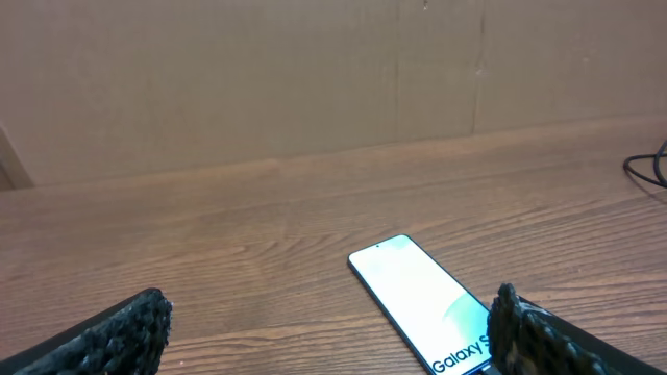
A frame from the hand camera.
[request] How much distance separates the camera from the spot at pixel (207, 288)? In inches, please. Number only.
[reply] 13.8
[request] How much distance separates the camera from the spot at pixel (429, 141)? In inches, please. Number only.
[reply] 24.6
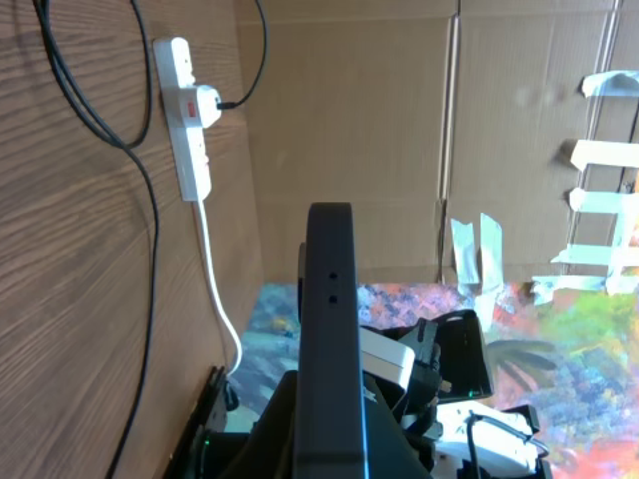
[request] How much distance separates the camera from the spot at pixel (29, 49)? In inches, please. Number only.
[reply] 12.9
[request] How much distance separates the camera from the spot at pixel (437, 230)? In inches, please. Number only.
[reply] 40.0
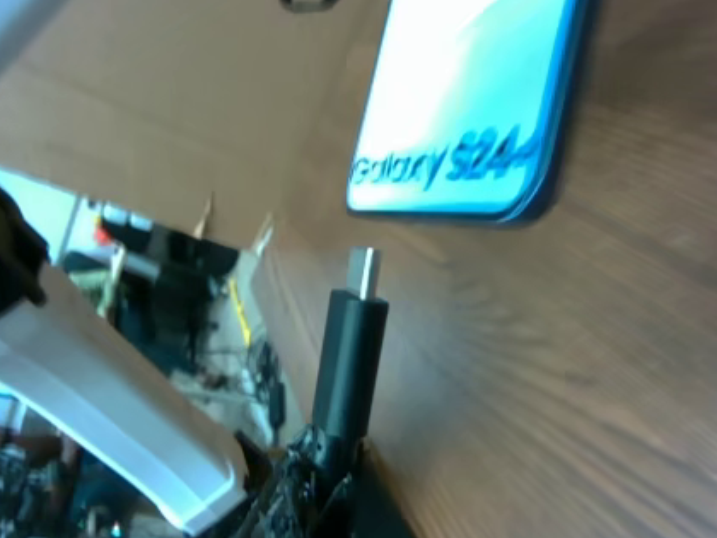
[request] How much distance separates the camera from the spot at pixel (632, 448)? In inches, please. Number only.
[reply] 12.3
[request] How much distance separates the camera from the spot at pixel (313, 224)? In inches, please. Number only.
[reply] 30.7
